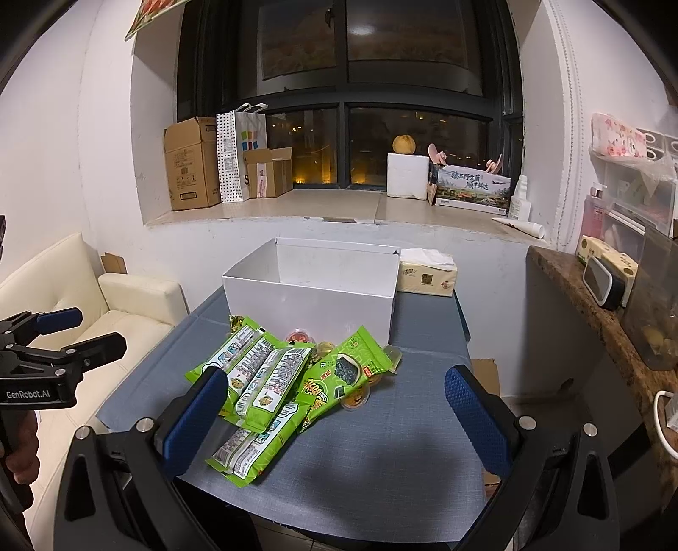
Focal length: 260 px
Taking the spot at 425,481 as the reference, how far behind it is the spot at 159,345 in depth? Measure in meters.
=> 0.200 m
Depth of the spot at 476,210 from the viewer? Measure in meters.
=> 0.856 m
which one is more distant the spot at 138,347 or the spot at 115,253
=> the spot at 115,253
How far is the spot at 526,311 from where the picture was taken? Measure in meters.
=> 0.691 m
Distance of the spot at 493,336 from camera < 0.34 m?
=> no
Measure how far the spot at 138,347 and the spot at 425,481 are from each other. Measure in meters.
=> 1.006 m
